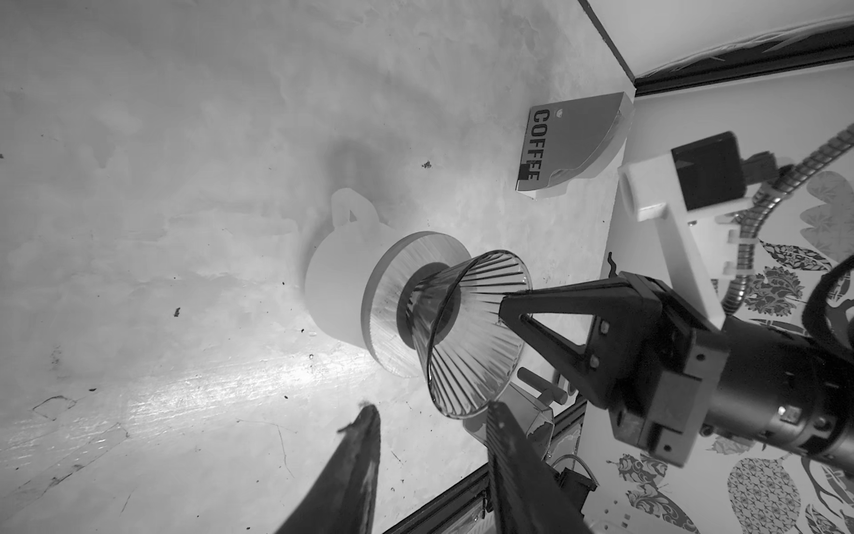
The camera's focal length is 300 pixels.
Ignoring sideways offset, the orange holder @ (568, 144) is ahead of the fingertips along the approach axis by 33 centimeters.
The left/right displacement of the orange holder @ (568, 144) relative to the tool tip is 18 centimeters to the right.
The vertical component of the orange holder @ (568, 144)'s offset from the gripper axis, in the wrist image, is 3 centimeters up.
